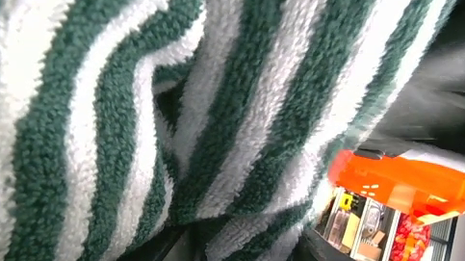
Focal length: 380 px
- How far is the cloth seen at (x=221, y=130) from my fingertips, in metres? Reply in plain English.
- approx 0.065 m
